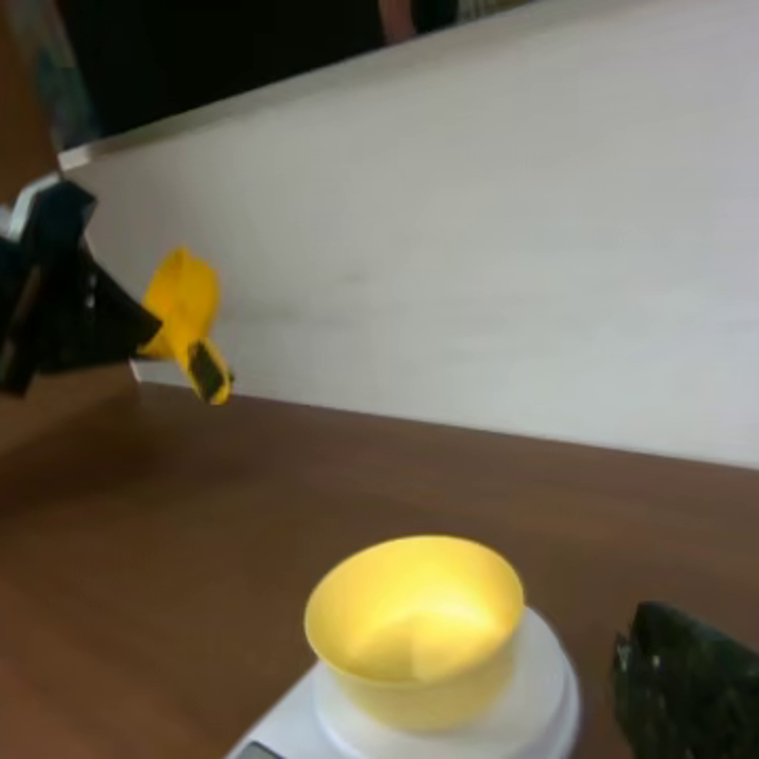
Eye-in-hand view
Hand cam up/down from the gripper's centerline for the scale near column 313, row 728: down
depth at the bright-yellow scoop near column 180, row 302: 37.3 cm
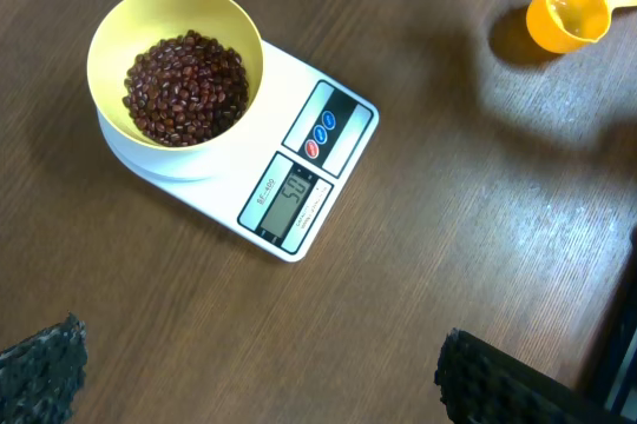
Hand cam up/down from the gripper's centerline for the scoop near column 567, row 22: up
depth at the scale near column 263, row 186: 31.0 cm
